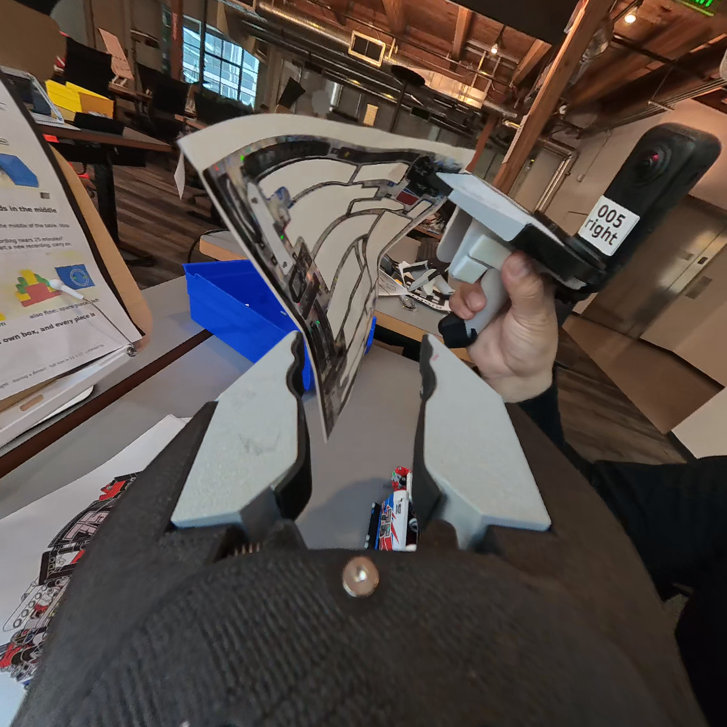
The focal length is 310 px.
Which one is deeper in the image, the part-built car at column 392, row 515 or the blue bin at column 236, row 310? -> blue bin
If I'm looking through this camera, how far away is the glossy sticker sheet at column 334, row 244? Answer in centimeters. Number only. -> 14.8
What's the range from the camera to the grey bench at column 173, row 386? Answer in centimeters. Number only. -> 42.7
